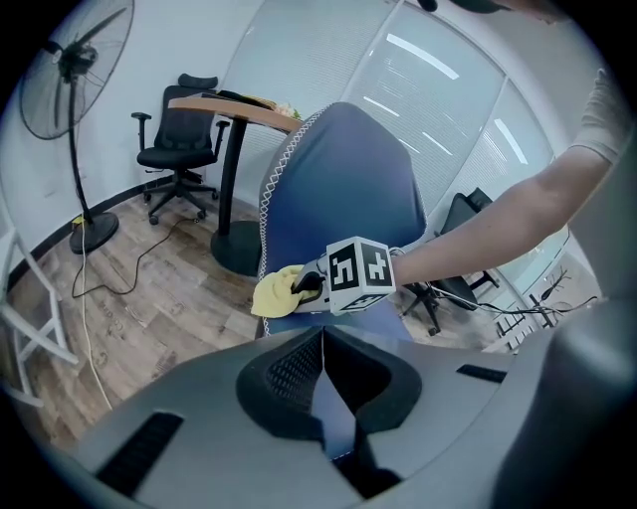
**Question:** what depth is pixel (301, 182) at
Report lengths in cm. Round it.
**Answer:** 22 cm

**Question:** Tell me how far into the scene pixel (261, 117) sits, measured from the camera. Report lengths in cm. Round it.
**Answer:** 22 cm

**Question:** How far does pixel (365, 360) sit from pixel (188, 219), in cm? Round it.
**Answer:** 129 cm

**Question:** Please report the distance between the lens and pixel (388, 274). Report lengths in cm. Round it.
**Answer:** 18 cm

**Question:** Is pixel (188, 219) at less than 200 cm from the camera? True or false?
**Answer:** True

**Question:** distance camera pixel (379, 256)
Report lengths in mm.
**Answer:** 178 mm

